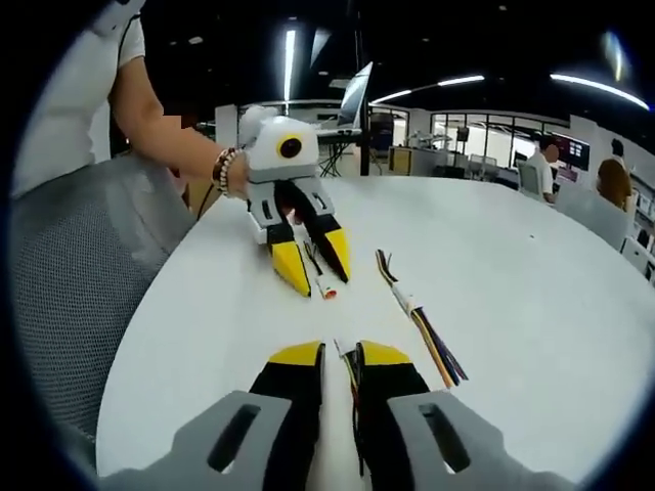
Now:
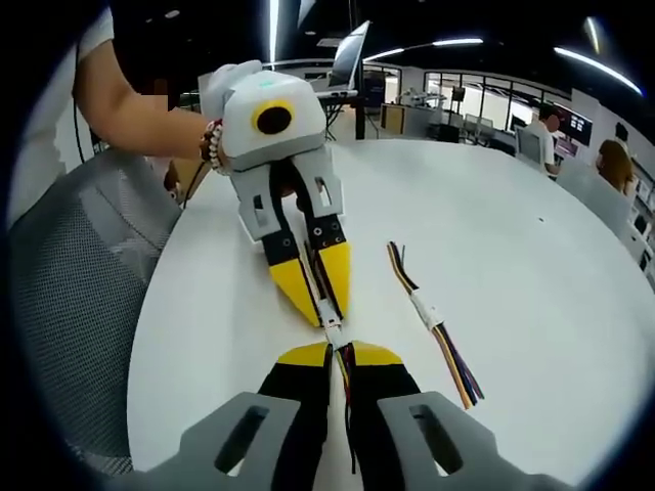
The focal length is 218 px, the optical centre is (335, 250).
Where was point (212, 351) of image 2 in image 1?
[205, 323]
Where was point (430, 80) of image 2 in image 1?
[436, 121]
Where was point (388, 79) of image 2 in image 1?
[396, 122]
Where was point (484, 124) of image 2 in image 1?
[488, 163]
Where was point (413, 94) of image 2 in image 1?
[420, 136]
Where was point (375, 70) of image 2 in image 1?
[383, 112]
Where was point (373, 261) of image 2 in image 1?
[360, 264]
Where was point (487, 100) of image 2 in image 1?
[491, 139]
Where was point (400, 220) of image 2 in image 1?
[390, 235]
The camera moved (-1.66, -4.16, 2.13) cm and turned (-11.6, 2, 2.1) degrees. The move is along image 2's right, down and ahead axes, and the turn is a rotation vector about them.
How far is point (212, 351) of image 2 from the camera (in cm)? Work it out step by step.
Same point in image 1: (205, 323)
Lens distortion: too large to triangulate
Depth by eye ≈ 12.8 cm
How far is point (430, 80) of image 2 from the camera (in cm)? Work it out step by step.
Same point in image 1: (436, 121)
Lens distortion: too large to triangulate
Depth by eye ≈ 428.4 cm
